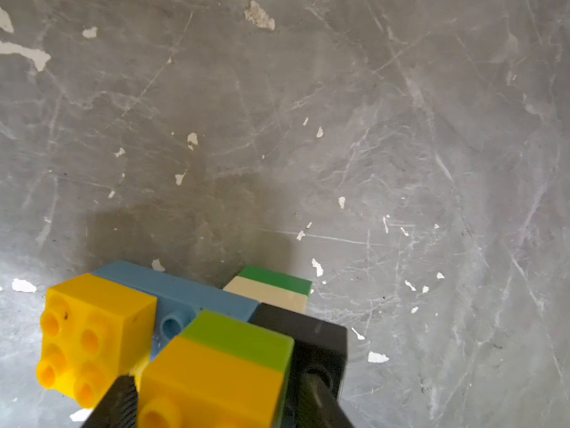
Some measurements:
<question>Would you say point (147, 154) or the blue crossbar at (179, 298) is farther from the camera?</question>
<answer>Point (147, 154)</answer>
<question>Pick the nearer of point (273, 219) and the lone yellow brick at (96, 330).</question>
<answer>The lone yellow brick at (96, 330)</answer>
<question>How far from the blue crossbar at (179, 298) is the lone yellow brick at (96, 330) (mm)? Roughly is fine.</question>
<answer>29 mm</answer>
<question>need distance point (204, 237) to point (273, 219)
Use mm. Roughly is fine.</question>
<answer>37 mm</answer>
